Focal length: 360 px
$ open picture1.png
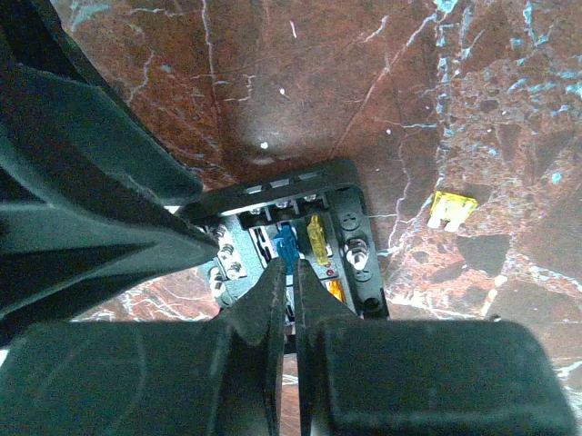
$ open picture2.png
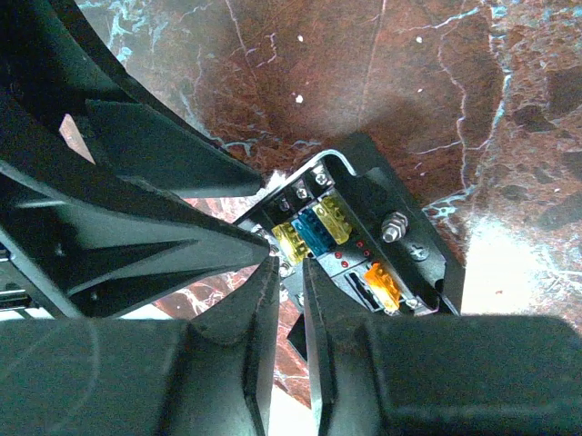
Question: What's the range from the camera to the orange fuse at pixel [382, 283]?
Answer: Approximately 5.6 inches.

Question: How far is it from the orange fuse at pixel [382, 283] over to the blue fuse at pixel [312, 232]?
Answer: Approximately 1.4 inches.

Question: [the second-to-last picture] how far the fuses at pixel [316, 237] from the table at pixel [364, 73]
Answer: Approximately 2.7 inches.

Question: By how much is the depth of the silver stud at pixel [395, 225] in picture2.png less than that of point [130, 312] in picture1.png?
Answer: 2.9 inches.

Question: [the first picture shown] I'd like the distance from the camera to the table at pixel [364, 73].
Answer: Approximately 5.6 inches.

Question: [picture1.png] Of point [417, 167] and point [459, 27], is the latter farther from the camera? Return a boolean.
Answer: False

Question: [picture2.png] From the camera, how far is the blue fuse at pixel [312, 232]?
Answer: Approximately 5.9 inches.

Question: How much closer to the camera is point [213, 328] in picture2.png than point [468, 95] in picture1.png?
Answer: 2.7 inches.

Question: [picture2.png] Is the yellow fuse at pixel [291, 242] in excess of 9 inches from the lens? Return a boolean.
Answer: False

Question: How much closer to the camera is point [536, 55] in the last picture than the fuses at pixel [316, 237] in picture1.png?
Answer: 1.4 inches.

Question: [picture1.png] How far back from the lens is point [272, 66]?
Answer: Approximately 5.7 inches.

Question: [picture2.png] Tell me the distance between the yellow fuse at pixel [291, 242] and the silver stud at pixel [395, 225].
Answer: Approximately 1.7 inches.

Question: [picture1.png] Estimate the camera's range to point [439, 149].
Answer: Approximately 6.1 inches.

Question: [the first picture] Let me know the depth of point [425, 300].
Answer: Approximately 7.7 inches.

